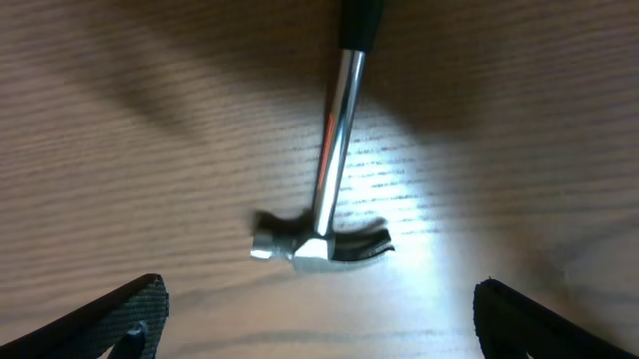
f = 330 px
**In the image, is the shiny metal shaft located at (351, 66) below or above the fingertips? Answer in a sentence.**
The shiny metal shaft located at (351, 66) appears above the fingertips in the image.

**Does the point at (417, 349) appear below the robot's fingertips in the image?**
Yes.

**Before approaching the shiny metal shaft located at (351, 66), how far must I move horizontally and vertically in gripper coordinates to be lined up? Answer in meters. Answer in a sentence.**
The sideways and vertical offset from the gripper's axis to the shiny metal shaft located at (351, 66) is 0.012 m to the right and 0.057 m up.

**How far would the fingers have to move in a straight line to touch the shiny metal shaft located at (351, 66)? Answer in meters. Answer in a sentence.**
The distance separating the shiny metal shaft located at (351, 66) from the fingertips is 0.082 m.

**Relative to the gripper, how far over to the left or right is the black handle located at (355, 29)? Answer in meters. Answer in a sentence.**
Compared with the fingertips, the black handle located at (355, 29) sits off to the side by 0.013 m to the right.

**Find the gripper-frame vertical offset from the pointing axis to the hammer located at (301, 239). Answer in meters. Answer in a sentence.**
In the end effector's frame, the vertical correction needed to align with the hammer located at (301, 239) is 0.021 m down.

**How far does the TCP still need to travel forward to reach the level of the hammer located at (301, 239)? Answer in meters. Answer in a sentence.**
The forward offset of the hammer located at (301, 239) from the gripper's fingertips along the tool axis is 0.055 m.

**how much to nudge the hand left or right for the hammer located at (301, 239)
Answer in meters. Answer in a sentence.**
To be in line with the hammer located at (301, 239), the fingertips should slide 0.009 m to the left.

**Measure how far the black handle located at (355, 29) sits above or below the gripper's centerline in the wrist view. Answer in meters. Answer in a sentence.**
Looking through the wrist camera, the vertical separation between the gripper's forward line and the black handle located at (355, 29) is 0.070 m up.

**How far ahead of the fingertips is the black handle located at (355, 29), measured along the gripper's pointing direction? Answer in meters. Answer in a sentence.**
In the gripper's forward direction, the gap from the tips to the black handle located at (355, 29) measures 0.056 m.

